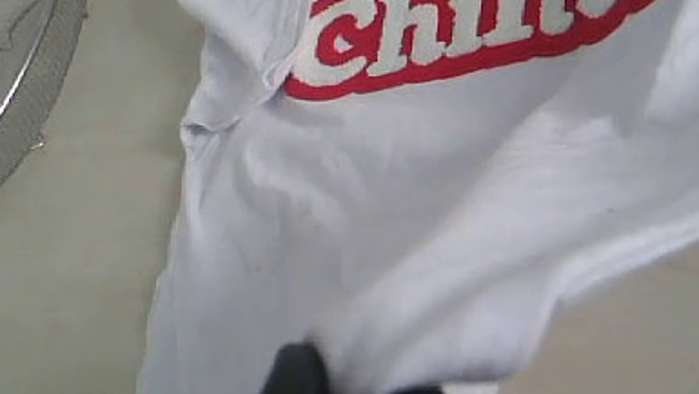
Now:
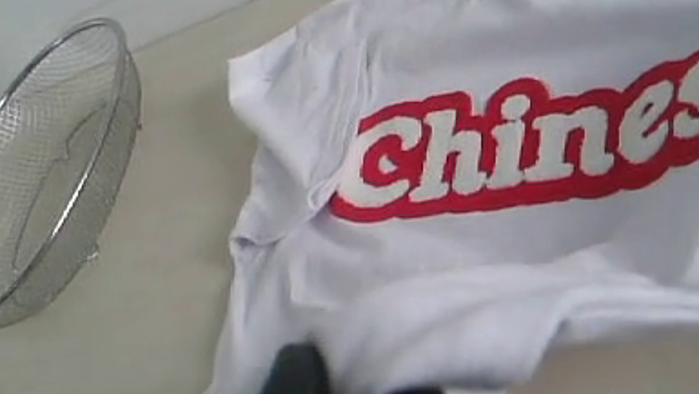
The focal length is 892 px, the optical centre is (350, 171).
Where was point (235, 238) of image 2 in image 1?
[186, 126]
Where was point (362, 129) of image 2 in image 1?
[315, 12]
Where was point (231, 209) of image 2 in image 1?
[181, 96]
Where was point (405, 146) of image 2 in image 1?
[360, 24]
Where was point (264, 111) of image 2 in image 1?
[210, 1]
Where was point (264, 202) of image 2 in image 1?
[215, 89]
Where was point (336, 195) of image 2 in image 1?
[291, 76]
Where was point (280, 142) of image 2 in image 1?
[228, 27]
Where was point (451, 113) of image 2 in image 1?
out of view
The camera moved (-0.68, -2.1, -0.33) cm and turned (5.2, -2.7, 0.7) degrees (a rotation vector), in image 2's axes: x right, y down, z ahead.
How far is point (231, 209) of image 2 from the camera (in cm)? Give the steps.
Same point in image 1: (181, 96)
Lens distortion: small
Without the rotation = (181, 96) rotated by (-5.2, 2.7, -0.7) degrees = (224, 179)
Parallax in y = 179 - 209 = -30 px
Pixels from centre = 179 - 171 = 8 px
Depth = (focal length × move down - pixels from centre × move ahead) / parallax = (892 × (-2.1) - 8 × (-0.33)) / (-30) = (-1873.2 - (-2.64)) / (-30) = -1870.56 / (-30) = 62.4 cm
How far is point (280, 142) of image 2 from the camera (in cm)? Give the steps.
Same point in image 1: (228, 27)
Lens distortion: small
Without the rotation = (228, 27) rotated by (-5.2, 2.7, -0.7) degrees = (270, 111)
Parallax in y = 111 - 142 = -31 px
Pixels from centre = 111 - 171 = -60 px
Depth = (focal length × move down - pixels from centre × move ahead) / parallax = (892 × (-2.1) - (-60) × (-0.33)) / (-31) = (-1873.2 - 19.8) / (-31) = -1893 / (-31) = 61.1 cm
